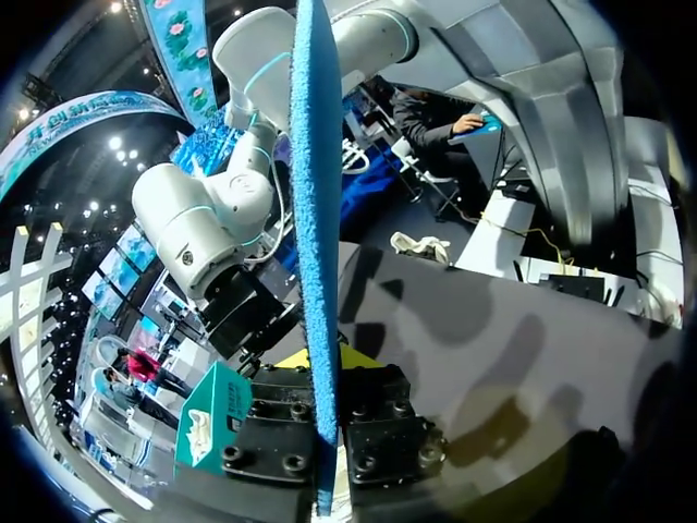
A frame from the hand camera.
Operator: Give the depth of the thin blue foam insole located at <315, 207> relative to the camera.
A) 2.3 cm
B) 4.7 cm
C) 3.3 cm
Robot: B
Operator: Range to the point at <280, 333>?
A) 8.7 cm
B) 25.0 cm
C) 17.6 cm
D) 12.4 cm
Robot: B
Operator: Relative to the point at <286, 348>, how far back does the point at <410, 199> sit?
A) 96.3 cm
B) 173.8 cm
C) 53.3 cm
Robot: B
Operator: How far is the point at <498, 238> from where the picture was taken?
A) 62.6 cm
B) 28.9 cm
C) 92.1 cm
D) 42.5 cm
Robot: A
Operator: Quick one: the point at <390, 404> or the point at <487, 256>, which is farther out from the camera?
A) the point at <390, 404>
B) the point at <487, 256>
Robot: B
